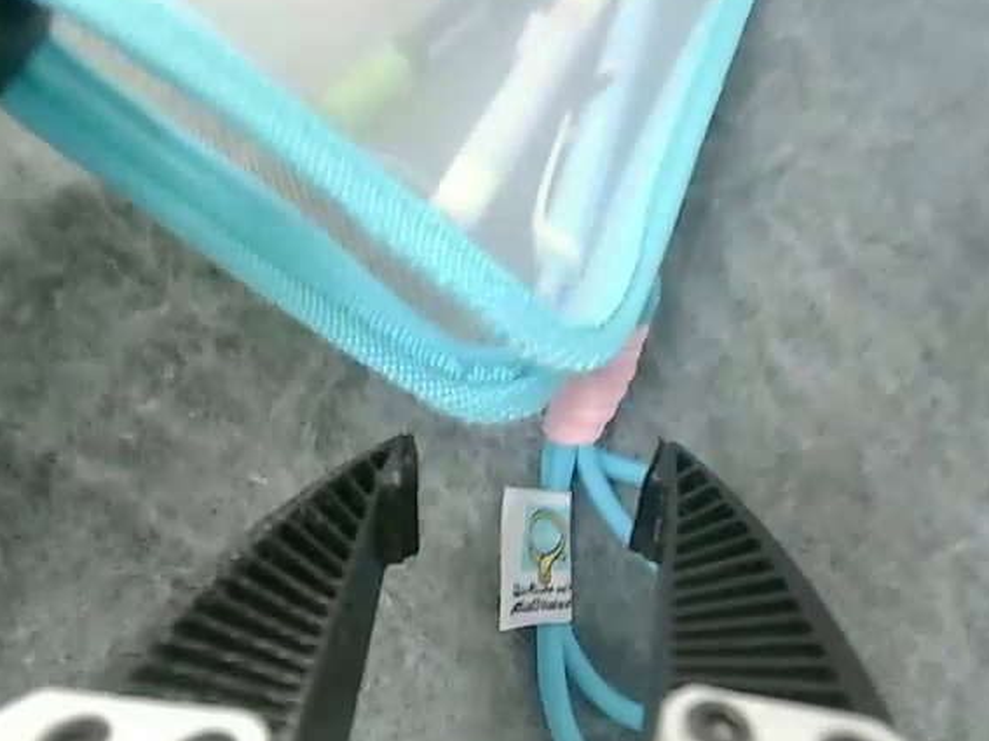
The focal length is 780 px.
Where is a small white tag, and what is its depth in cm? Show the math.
Position in the image: (534, 577)
Edges: (535, 490), (535, 625)
Size in pixels = 625 − 490 = 135 px
True size ≈ 3.0 cm
Depth = focal length × true size / size in pixels = 780 × 3.0 / 135 = 17.3 cm
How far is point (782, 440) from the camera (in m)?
0.213
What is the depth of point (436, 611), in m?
0.180
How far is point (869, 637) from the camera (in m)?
0.201
